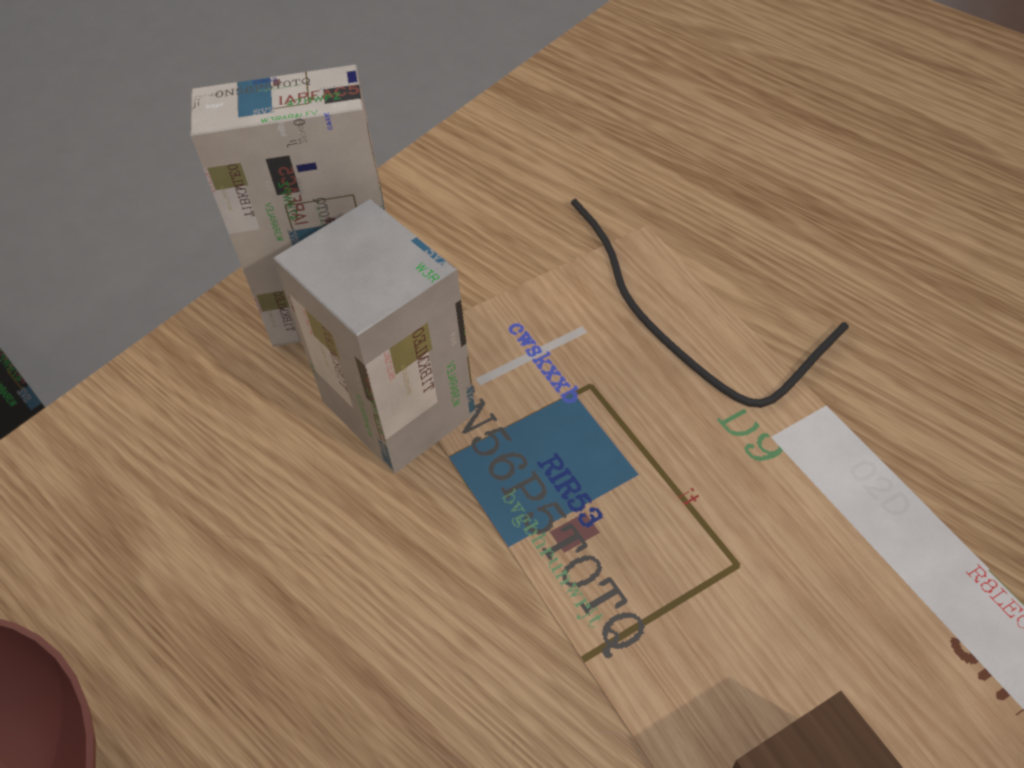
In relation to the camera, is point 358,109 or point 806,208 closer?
point 358,109

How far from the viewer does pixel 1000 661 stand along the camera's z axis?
1.554 ft

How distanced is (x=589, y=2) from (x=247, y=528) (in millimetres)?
2280

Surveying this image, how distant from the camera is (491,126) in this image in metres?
0.745

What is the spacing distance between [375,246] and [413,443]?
122mm

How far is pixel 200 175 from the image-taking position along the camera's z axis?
7.093 ft

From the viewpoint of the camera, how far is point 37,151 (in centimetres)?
223.9

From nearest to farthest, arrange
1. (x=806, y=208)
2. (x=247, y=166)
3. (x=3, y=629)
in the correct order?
(x=3, y=629)
(x=247, y=166)
(x=806, y=208)

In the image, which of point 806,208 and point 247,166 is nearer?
point 247,166

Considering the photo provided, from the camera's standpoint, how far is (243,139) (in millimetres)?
490

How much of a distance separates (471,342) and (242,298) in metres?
0.164

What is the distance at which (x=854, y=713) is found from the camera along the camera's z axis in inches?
16.09

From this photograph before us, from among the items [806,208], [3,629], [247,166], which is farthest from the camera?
[806,208]

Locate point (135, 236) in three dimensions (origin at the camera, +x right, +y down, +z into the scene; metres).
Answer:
(-0.812, -0.318, 2.051)

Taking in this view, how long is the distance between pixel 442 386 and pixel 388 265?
0.085 m

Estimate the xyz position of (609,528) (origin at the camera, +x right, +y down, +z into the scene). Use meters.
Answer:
(0.054, 0.080, 0.528)

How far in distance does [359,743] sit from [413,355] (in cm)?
19.5

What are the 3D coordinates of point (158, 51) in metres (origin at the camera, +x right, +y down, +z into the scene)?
(-0.916, -0.862, 2.463)

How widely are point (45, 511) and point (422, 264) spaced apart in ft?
0.896

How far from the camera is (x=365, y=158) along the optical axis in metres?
0.514

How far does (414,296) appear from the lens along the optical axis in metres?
0.467

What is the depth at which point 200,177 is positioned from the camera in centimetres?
215.8
